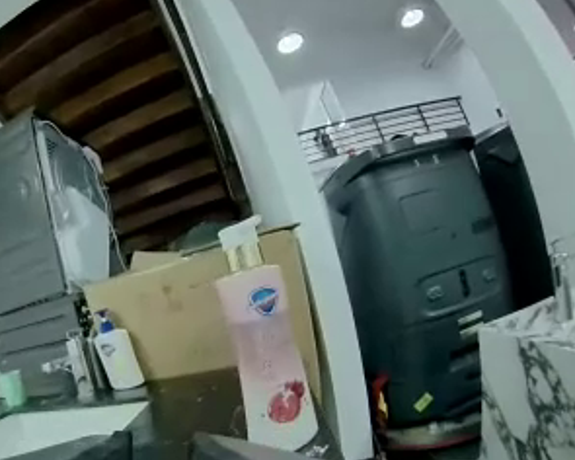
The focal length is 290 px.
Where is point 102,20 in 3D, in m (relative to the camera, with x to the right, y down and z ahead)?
(-0.934, -1.315, 1.386)

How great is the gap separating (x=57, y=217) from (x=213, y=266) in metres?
0.78

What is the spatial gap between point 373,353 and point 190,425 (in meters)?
0.85

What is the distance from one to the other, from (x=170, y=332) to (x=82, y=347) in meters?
0.23

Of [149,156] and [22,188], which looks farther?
[149,156]

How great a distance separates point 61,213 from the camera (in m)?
0.93

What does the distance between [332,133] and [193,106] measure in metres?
3.67

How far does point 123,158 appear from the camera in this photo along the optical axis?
2.03m

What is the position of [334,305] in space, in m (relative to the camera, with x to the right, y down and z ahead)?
(0.136, 0.204, 0.852)

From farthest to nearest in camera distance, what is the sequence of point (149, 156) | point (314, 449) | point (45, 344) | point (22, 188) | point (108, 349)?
point (149, 156)
point (22, 188)
point (45, 344)
point (108, 349)
point (314, 449)

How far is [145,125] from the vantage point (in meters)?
1.87

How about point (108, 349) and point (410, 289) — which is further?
point (410, 289)

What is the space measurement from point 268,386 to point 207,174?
2.26 metres

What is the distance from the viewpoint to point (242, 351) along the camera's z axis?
26.5cm

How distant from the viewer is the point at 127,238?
8.228ft

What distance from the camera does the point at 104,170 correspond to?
200.8 cm

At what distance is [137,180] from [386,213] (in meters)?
1.98

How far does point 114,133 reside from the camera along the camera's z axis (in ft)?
5.99

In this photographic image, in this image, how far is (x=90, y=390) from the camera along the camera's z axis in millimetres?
514

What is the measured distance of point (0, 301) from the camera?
771 millimetres

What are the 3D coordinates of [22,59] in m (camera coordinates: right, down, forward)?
(-1.440, -1.167, 1.232)

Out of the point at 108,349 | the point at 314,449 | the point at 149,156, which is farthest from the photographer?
the point at 149,156
